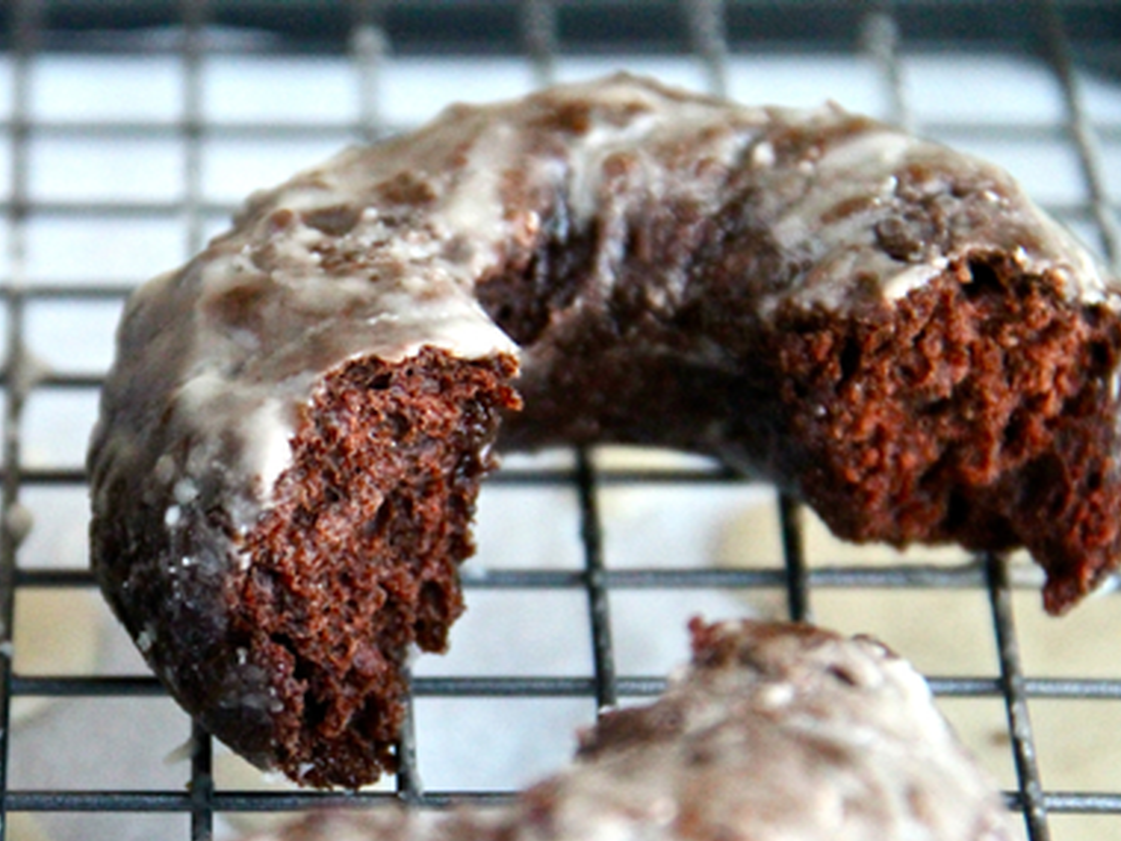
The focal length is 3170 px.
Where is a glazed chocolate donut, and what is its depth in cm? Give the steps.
Pixel: (585, 343)
Edges: (98, 476), (1098, 272)
Apparent size = sqrt((1098 - 98)^2 + (476 - 272)^2) = 1021 px
True size ≈ 7.7 cm
Distance = focal length * true size / apparent size = 3170 * 7.7 / 1021 = 23.9 cm
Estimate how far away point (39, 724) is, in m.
0.262
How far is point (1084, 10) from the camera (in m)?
0.315
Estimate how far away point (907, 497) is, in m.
0.248
